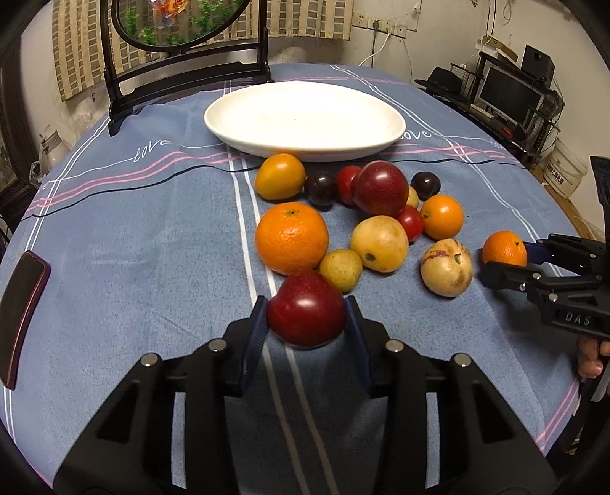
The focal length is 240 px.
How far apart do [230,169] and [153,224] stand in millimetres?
93

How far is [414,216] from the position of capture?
0.160m

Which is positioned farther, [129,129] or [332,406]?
[129,129]

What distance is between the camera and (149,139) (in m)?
0.259

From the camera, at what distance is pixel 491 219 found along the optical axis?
19.5 cm

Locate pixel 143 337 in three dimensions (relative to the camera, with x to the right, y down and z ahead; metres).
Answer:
(-0.100, 0.059, 0.110)

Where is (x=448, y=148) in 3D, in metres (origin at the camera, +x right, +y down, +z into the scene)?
(0.210, -0.136, 0.276)

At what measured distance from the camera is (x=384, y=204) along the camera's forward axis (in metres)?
0.145

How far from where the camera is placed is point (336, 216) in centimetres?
18.7

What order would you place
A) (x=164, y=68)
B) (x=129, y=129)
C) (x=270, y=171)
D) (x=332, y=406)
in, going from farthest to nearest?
(x=164, y=68) > (x=129, y=129) > (x=270, y=171) > (x=332, y=406)

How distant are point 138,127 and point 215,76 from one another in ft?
0.649

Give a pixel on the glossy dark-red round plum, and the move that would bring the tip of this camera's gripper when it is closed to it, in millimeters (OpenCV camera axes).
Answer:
[306,309], offset (1, -4, -28)

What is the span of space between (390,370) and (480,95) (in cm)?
173.8

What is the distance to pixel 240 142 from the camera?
0.621 ft

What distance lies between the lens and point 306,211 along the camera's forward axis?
13.9 cm

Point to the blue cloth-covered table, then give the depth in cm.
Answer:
(134,236), 15.9 cm

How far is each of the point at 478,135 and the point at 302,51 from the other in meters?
0.952

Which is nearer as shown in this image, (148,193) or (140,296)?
(140,296)

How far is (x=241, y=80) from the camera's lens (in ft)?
1.497
